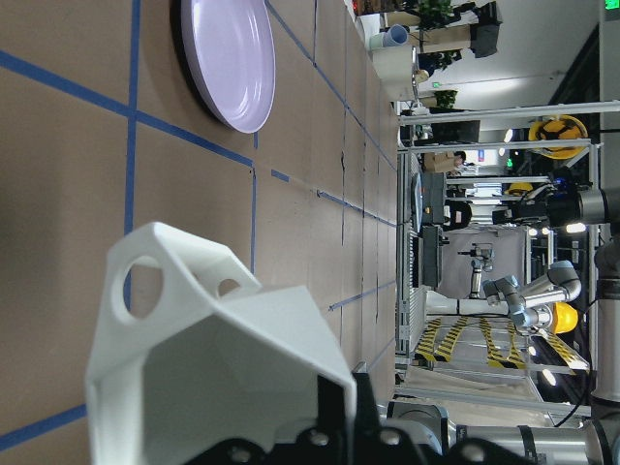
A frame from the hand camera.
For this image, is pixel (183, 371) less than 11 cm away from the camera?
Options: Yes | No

No

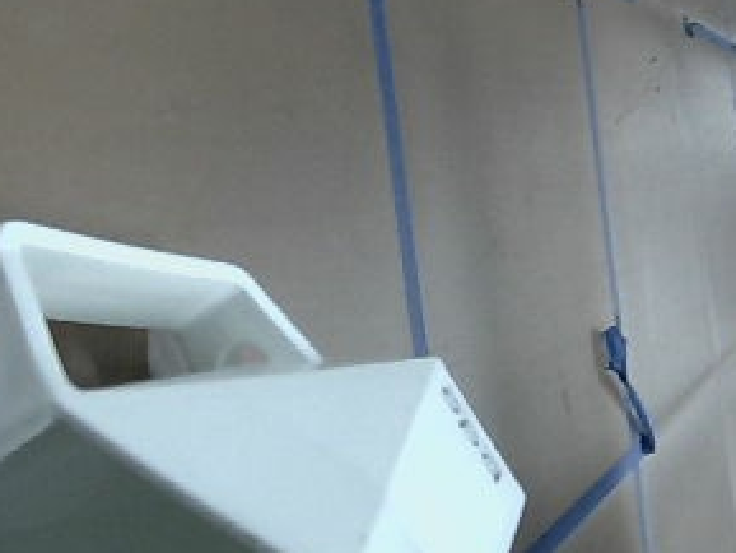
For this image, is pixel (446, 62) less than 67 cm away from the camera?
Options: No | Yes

Yes

